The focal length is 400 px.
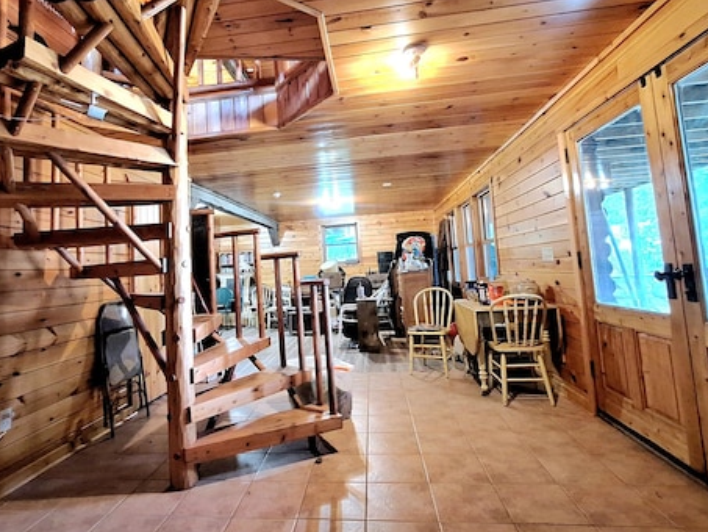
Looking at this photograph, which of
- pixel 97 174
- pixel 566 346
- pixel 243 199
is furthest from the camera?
pixel 243 199

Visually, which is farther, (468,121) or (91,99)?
(468,121)

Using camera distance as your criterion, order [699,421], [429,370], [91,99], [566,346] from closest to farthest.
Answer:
[91,99] < [699,421] < [566,346] < [429,370]

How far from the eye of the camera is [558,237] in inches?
125

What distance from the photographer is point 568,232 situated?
3.00 m

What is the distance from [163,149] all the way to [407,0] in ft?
4.78

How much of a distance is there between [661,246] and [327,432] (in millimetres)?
2091

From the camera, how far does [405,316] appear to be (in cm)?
579

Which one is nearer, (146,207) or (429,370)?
(146,207)

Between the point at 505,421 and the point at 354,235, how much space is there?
664 centimetres

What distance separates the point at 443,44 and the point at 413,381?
288 cm

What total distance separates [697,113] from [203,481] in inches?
117

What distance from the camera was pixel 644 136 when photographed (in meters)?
2.15

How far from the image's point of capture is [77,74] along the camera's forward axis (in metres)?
1.43

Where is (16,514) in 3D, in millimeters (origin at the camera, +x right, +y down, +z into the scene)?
(-1621, 1167, 1919)

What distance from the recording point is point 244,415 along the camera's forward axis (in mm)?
3138

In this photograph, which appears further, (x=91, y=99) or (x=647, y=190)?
(x=647, y=190)

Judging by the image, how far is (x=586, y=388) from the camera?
3.03 metres

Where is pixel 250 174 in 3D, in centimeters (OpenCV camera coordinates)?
(-127, -114, 464)

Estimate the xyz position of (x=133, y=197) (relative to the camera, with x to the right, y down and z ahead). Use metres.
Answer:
(-1.17, -0.37, 1.98)

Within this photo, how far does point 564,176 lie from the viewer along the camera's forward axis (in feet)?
9.60

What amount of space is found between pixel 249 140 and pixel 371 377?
8.36ft

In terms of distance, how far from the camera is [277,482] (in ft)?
7.03
